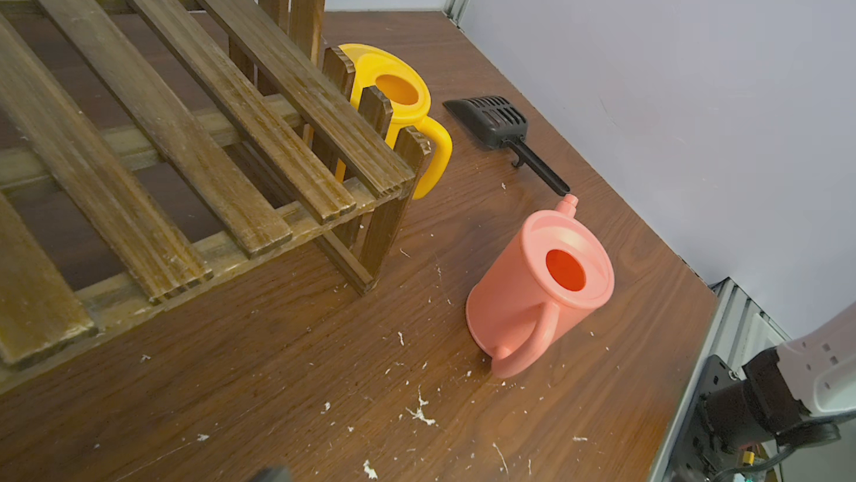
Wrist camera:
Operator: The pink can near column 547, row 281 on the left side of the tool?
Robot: nope
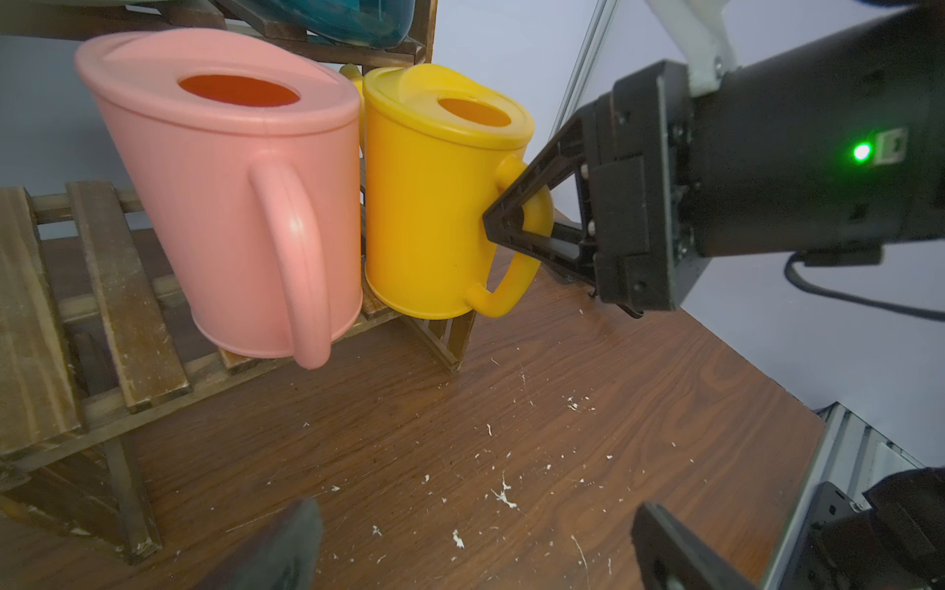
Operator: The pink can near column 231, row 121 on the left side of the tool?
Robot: yep
